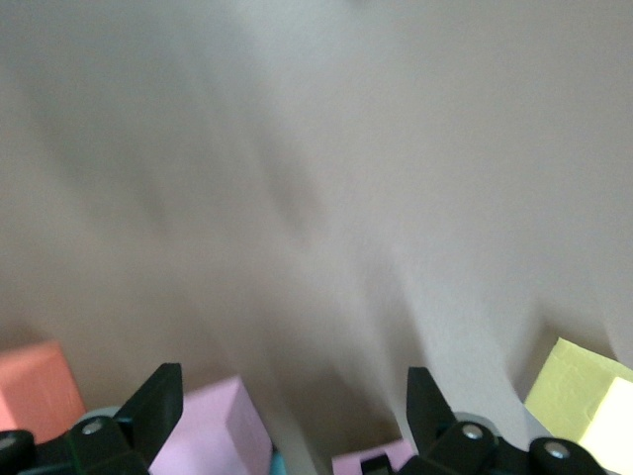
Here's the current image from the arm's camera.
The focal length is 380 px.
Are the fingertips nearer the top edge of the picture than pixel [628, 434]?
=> Yes.
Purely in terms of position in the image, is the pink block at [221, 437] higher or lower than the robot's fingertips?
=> The pink block at [221, 437] is lower in the image.
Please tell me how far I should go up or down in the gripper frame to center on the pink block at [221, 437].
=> Move 6.9 cm down.
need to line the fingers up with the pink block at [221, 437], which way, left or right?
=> Left, no doubt.
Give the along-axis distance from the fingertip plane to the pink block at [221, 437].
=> Roughly 7.2 cm.
